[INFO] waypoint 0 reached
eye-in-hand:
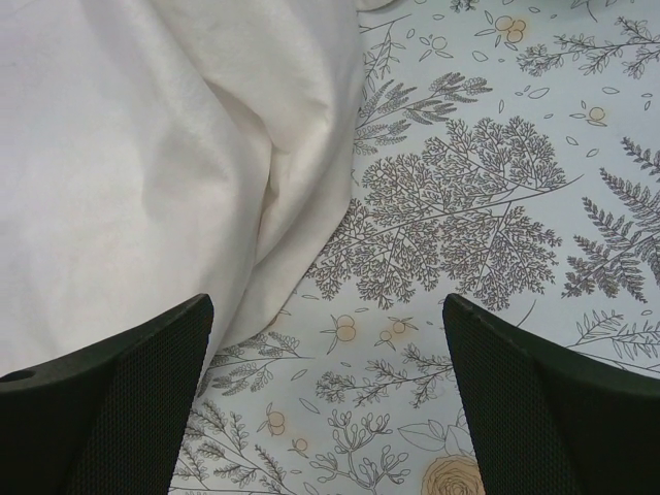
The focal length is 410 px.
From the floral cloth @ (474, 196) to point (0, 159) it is 31.5 cm.
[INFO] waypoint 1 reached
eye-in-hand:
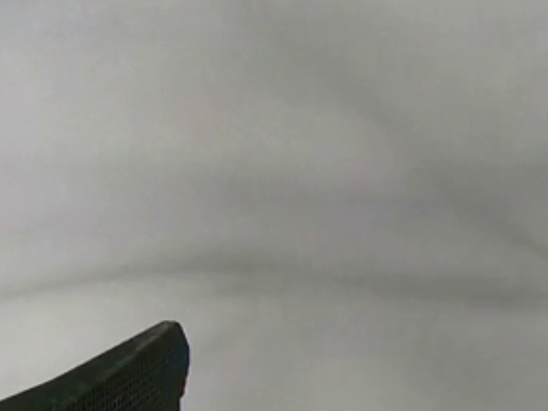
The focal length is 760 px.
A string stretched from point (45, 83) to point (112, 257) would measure 4.7 cm.
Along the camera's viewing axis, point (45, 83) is 20.5 cm out.
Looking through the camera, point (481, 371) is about 19.7 cm away.
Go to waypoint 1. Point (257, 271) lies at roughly 20.4 cm from the camera.
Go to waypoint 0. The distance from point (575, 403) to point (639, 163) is 20.1 cm.
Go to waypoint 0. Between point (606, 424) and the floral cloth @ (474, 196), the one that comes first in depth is point (606, 424).
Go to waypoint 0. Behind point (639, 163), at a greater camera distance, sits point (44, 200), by 5.8 cm.
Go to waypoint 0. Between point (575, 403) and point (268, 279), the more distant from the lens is point (268, 279).
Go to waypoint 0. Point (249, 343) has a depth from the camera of 24.1 cm.
